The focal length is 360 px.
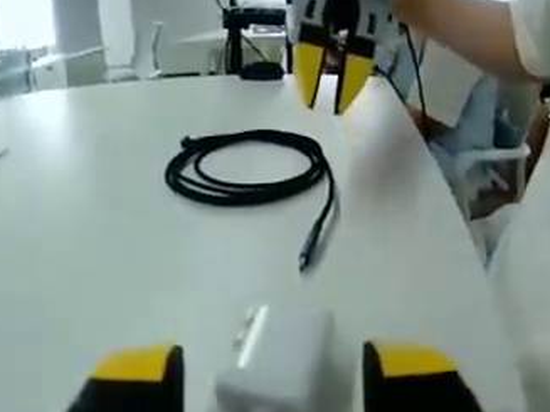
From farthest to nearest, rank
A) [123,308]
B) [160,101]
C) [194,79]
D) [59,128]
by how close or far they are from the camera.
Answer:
[194,79], [160,101], [59,128], [123,308]

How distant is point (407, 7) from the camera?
334 millimetres

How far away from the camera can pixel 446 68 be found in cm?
77.2

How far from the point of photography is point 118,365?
87mm

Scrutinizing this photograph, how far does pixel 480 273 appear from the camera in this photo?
0.622ft

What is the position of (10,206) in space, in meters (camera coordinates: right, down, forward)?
(-0.264, 0.005, 0.284)

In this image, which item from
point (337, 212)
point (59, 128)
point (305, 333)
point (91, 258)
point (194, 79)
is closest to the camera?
point (305, 333)

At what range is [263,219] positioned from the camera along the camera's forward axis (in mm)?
256

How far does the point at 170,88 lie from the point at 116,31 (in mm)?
4017

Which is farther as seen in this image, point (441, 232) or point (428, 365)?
point (441, 232)

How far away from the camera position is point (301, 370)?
0.110m

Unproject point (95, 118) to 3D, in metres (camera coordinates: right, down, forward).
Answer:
(-0.306, -0.145, 0.534)

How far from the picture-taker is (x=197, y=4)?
13.376 feet

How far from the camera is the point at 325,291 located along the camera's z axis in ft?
0.626

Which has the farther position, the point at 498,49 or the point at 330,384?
the point at 498,49

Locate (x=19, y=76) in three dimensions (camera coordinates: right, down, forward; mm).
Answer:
(-1952, -954, 2049)

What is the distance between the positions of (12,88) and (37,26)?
3.129 metres

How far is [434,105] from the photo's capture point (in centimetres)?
80.9

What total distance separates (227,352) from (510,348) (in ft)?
0.464

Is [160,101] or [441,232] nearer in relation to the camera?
[441,232]

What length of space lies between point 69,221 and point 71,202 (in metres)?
0.035

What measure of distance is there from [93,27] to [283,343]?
4537 mm

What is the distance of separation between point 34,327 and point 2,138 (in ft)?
1.709
